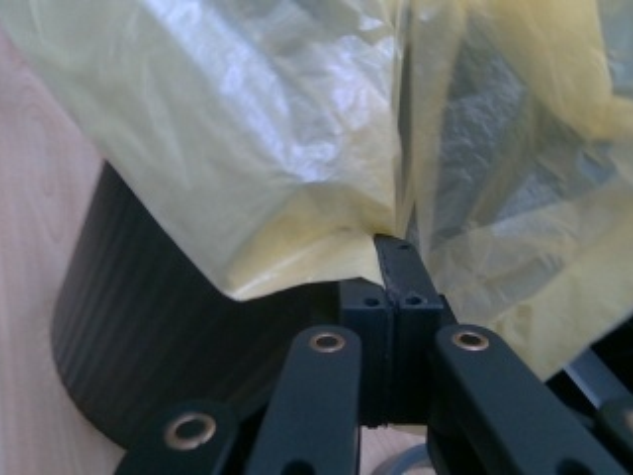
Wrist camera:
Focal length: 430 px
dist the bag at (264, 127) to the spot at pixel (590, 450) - 0.085 m
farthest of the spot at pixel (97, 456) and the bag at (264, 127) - the spot at pixel (97, 456)
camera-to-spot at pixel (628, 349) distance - 1.797 m
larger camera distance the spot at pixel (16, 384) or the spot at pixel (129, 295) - the spot at pixel (16, 384)
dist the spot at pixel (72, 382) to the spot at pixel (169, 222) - 0.199 m
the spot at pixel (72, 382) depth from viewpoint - 0.247 m
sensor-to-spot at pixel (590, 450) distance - 0.046 m
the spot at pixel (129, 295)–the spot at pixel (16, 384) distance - 0.105 m
